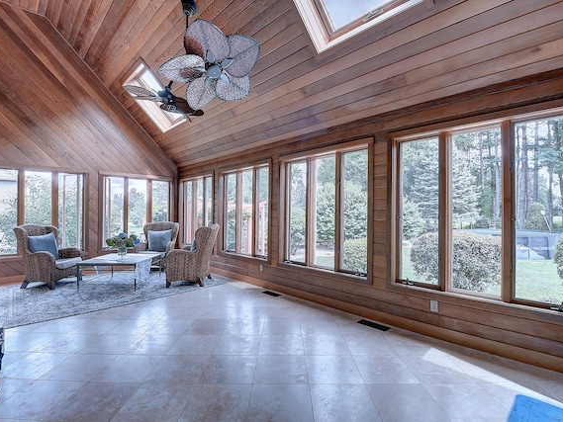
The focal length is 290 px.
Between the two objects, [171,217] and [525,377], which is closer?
[525,377]

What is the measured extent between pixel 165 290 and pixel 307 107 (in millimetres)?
3818

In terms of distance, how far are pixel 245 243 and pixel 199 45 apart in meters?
4.15

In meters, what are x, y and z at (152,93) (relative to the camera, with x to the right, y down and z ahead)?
(-1.55, -1.42, 3.51)

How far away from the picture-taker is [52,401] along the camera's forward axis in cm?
205

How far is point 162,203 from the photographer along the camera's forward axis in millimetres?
7563

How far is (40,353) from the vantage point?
276 centimetres

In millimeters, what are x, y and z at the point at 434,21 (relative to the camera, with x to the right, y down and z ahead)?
(1287, -1590, 2383)

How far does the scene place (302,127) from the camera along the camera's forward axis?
4.37 m

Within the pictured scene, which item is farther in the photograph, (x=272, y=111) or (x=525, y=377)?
(x=272, y=111)

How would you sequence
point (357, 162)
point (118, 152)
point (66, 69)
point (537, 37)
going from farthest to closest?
point (118, 152) > point (66, 69) > point (357, 162) > point (537, 37)

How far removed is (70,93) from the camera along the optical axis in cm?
574

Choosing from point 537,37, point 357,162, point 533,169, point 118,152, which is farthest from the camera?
point 118,152

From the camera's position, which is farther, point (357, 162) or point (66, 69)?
point (66, 69)

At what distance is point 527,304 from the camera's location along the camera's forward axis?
2.60 m

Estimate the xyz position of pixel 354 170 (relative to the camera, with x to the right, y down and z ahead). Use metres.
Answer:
(1.03, -0.57, 4.03)

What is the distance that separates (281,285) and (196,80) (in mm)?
3412

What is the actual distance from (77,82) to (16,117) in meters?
1.25

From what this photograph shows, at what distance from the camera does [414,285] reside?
3.34m

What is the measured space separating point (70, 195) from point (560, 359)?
812cm

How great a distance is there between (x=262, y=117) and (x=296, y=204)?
1511mm

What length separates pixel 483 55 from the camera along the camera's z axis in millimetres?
2477

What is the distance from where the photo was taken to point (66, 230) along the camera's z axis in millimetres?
6286
